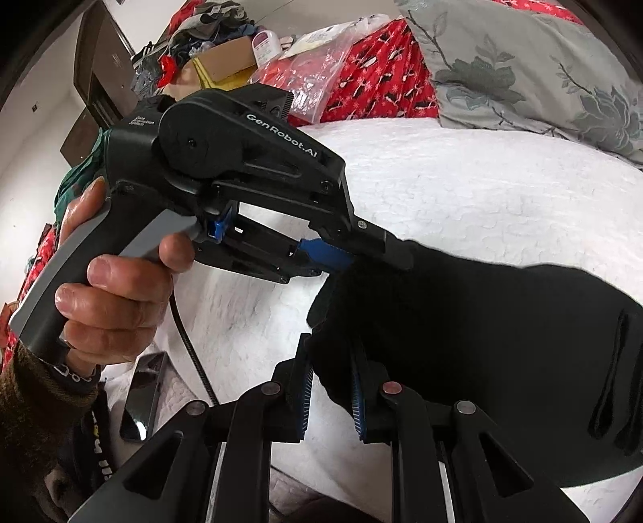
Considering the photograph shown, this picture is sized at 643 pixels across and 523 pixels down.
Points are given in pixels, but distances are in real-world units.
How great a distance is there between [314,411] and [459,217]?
0.720 ft

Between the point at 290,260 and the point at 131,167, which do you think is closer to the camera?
the point at 131,167

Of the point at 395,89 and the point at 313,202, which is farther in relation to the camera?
the point at 395,89

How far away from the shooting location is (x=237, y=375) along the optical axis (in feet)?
0.768

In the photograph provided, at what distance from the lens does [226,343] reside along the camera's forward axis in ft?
0.835

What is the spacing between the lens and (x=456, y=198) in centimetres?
22.9

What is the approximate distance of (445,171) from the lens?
262 mm

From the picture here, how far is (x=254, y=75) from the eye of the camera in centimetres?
53.5

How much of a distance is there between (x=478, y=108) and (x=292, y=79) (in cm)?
45.4

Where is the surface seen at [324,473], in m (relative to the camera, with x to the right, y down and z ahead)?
(-0.002, 0.160, 0.155)

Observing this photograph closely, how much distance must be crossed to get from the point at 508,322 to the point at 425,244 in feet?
0.370

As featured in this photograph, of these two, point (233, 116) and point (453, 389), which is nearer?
point (233, 116)

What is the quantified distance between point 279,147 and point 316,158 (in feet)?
0.053

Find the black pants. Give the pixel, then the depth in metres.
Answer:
[502, 354], 0.104 metres

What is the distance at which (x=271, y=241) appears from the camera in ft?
0.492

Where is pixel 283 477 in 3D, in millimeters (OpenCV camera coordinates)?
(-41, 184, 169)

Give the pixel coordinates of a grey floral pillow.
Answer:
[522, 64]

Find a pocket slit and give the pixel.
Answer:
[615,369]

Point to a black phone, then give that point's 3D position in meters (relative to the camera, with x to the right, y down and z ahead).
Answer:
[143, 396], at (-0.291, 0.188, 0.276)

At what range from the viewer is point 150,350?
35.8cm

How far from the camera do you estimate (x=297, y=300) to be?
232mm

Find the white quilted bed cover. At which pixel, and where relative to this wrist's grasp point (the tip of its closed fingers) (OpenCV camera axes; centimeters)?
(482, 193), offset (16.6, -12.7, 8.9)
